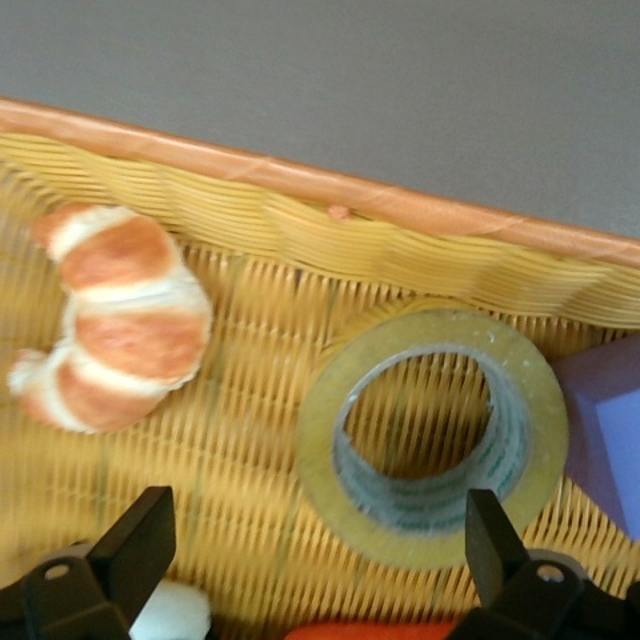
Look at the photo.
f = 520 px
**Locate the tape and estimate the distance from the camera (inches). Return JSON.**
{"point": [436, 434], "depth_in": 10.4}

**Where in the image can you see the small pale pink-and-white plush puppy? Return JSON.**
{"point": null}

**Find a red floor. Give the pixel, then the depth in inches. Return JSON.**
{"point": null, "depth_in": null}

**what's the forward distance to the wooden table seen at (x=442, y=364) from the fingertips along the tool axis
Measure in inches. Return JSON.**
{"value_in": null}

